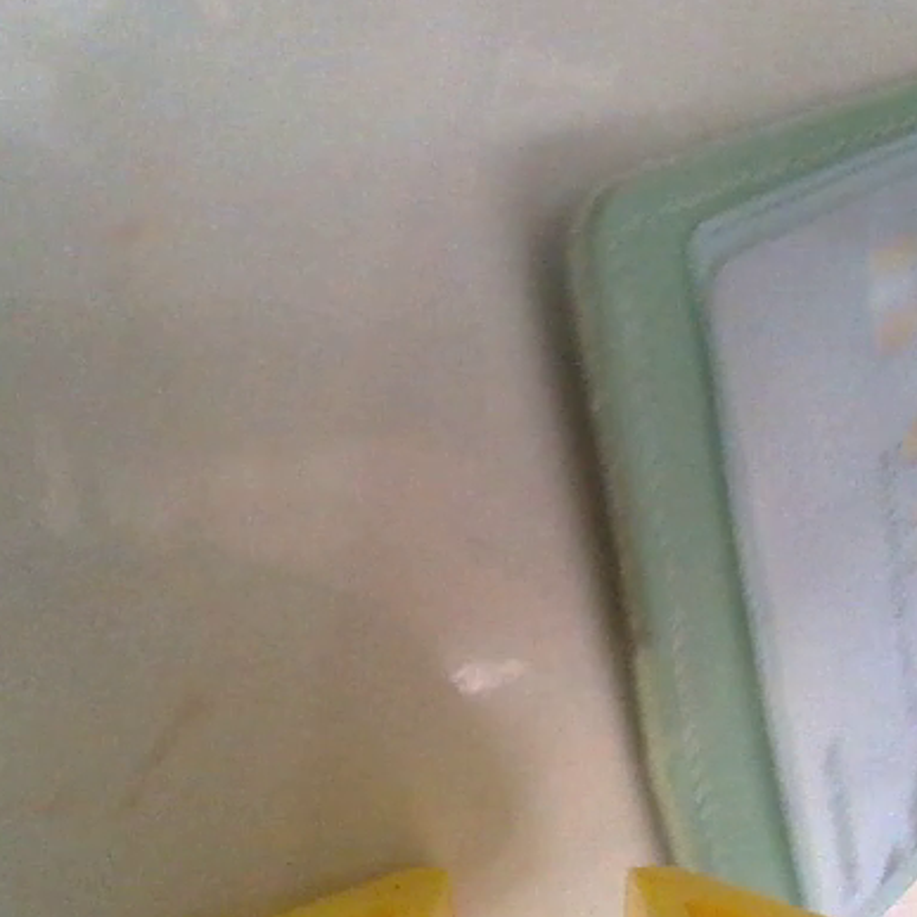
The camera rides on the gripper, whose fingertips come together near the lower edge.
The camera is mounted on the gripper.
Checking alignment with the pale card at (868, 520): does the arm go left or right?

It's right for the pale card at (868, 520).

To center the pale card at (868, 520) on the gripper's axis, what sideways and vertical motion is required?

It's 3.9 centimetres to the right and 2.8 centimetres up in the gripper's frame.

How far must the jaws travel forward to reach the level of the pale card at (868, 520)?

About 3.4 centimetres along the axis.

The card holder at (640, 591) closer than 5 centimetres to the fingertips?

yes

